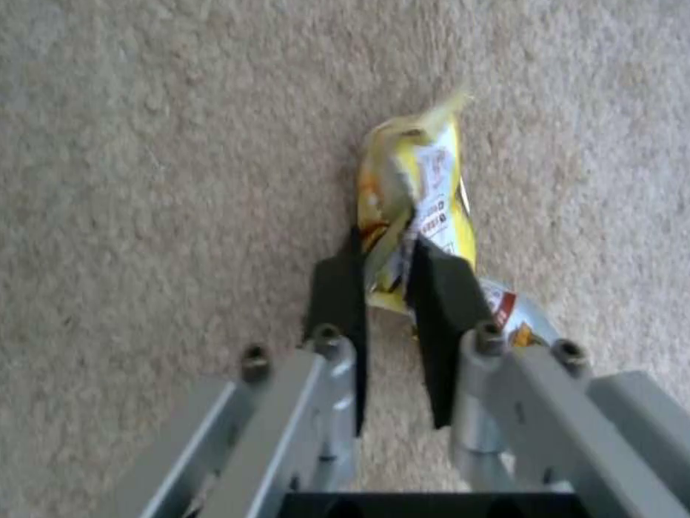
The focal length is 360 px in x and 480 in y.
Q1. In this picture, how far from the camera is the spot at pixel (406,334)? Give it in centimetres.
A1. It's 12.8 cm away.

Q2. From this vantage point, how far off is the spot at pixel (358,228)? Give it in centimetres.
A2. Approximately 11.7 cm.

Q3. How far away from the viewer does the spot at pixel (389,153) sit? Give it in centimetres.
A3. It's roughly 11.5 cm from the lens.

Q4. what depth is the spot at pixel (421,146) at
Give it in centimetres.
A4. That's 11.7 cm.

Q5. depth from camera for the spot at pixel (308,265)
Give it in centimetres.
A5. Close to 11.3 cm.

